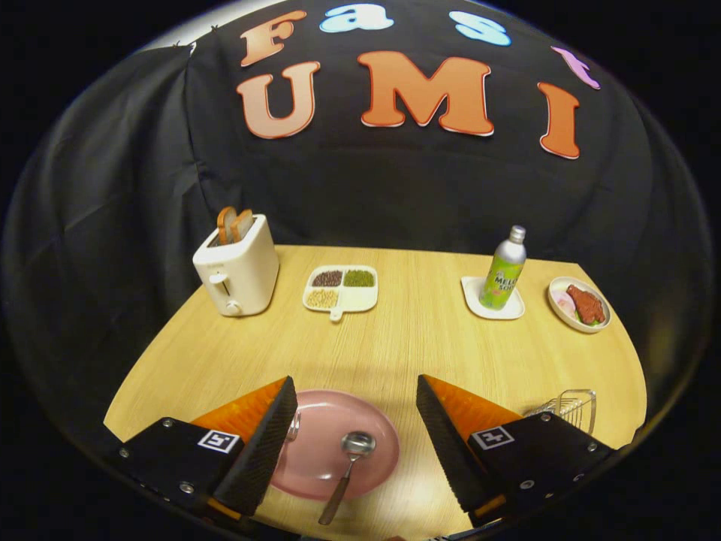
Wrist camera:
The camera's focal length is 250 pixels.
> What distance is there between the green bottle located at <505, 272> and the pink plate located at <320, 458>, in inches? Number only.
18.2
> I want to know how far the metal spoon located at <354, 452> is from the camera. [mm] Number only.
228
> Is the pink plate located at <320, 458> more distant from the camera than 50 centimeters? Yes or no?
No
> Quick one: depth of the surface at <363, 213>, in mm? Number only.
747
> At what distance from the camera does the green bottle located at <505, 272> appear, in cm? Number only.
40.7
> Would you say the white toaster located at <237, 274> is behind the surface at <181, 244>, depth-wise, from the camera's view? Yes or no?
No
